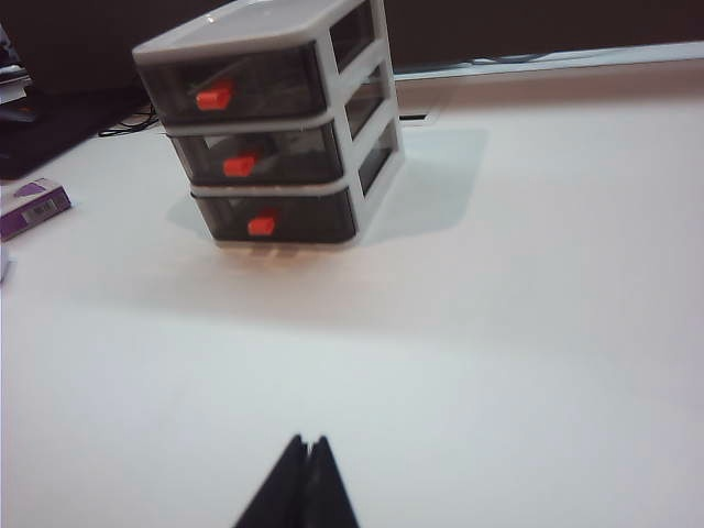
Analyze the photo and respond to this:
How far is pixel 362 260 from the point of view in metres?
0.366

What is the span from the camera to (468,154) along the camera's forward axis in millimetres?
472

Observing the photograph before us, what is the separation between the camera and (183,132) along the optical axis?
353 millimetres

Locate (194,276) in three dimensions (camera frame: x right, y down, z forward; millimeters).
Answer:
(-127, 11, 387)

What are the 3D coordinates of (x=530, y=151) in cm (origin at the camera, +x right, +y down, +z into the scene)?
(15.6, -10.1, 45.5)

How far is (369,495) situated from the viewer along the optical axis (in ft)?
0.725

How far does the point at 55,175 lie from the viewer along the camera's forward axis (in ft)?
2.019

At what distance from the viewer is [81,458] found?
26.5 centimetres

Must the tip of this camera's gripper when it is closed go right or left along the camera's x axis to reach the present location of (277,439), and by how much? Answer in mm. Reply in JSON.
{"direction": "left", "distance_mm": 32}

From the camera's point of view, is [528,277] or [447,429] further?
[528,277]

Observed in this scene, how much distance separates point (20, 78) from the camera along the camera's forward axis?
113.4 cm

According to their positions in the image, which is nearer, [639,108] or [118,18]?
[639,108]

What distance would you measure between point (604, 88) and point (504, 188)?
0.751 feet

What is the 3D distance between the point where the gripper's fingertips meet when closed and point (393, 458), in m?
0.151

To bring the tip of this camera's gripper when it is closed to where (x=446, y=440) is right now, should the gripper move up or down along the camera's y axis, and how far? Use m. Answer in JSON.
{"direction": "down", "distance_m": 0.047}

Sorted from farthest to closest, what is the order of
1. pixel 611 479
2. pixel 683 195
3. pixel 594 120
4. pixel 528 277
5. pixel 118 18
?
pixel 118 18
pixel 594 120
pixel 683 195
pixel 528 277
pixel 611 479

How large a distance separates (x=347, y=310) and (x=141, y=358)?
13.5 cm

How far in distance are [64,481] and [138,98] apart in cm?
69.6

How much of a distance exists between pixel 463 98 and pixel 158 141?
1.275 ft

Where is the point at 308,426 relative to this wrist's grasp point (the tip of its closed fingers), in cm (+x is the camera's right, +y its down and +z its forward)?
(-1.7, 4.7, 16.1)

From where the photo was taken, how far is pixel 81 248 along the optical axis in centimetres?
45.7

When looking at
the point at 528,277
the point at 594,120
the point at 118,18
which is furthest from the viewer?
the point at 118,18

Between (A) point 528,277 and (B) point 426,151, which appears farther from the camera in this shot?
(B) point 426,151

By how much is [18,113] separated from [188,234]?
52.0cm

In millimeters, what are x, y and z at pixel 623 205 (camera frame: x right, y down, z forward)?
(193, -42, 366)

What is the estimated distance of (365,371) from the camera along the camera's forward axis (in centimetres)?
28.0

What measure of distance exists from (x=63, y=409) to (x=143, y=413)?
0.054 meters
